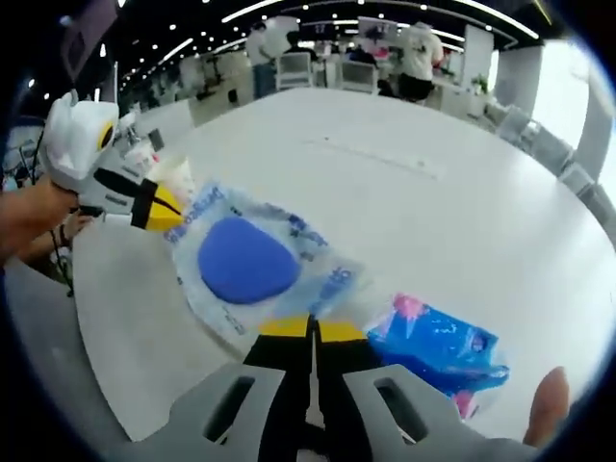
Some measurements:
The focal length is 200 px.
What is the direct line distance between the bag at <327, 289> and the point at <377, 336>? Give it in cm. Just the number.
5.1
Say the depth of the table at <404, 192>. Give it in cm. Just the number.
27.8
Compute the depth of the bag at <327, 289> in camera coordinates. Give it in cm. Just the number.
14.4
How far away from the viewer does the point at <244, 281> sit? Give it in cm. Just the number.
16.5
Depth to the point at <446, 237>, please. Give it in cm. Just the number.
22.0
Could you figure out which of the point at <377, 336> and the point at <155, 269> is farther away?
point at <155, 269>
